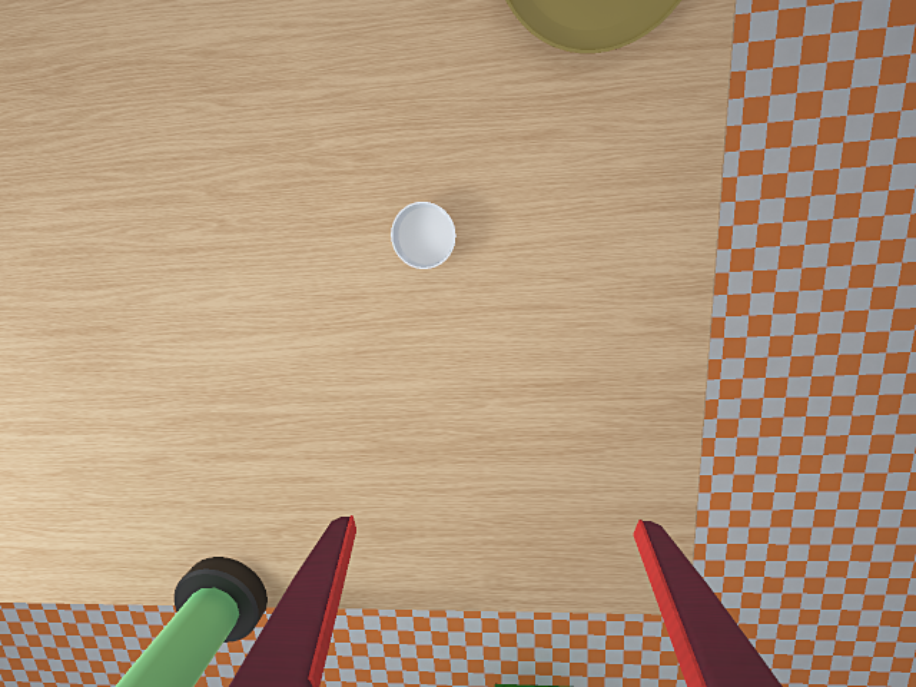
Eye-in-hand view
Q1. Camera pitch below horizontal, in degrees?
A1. 76°

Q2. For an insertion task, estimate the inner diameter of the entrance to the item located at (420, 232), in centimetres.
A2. 4.8 centimetres

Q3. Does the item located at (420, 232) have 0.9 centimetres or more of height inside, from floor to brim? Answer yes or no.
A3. Yes

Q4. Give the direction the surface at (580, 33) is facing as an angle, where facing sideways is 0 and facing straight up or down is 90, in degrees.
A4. 78°

